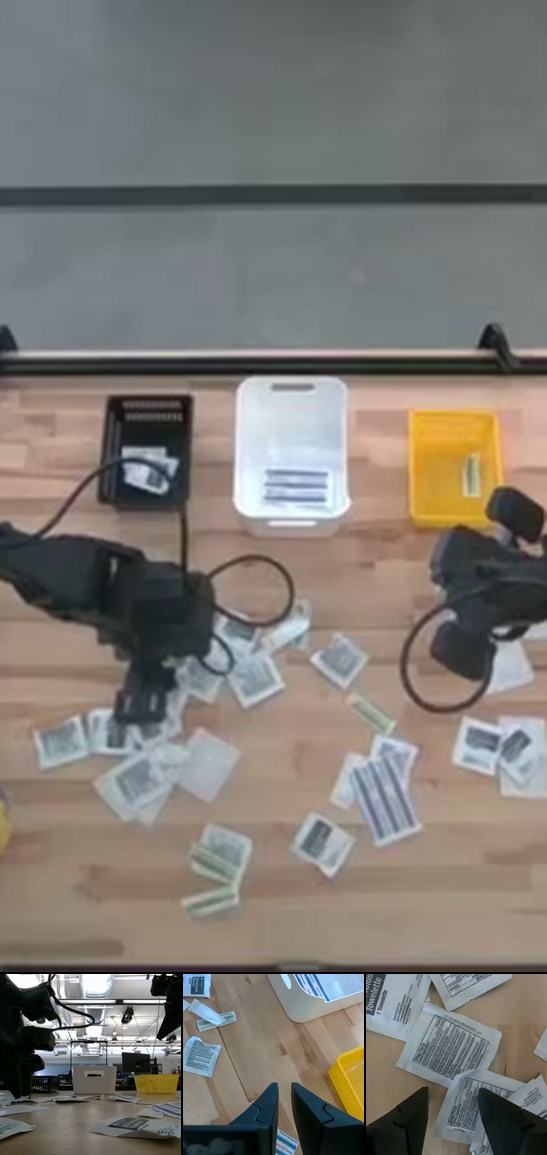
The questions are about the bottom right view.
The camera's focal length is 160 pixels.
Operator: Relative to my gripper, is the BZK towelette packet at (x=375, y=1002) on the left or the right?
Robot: I'd say left.
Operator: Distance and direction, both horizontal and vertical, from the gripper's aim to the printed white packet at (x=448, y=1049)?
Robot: Approximately 4 mm left and 28 mm up.
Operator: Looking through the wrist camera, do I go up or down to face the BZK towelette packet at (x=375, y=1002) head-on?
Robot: The answer is up.
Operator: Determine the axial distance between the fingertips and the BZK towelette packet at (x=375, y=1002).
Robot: The BZK towelette packet at (x=375, y=1002) is 14 mm ahead.
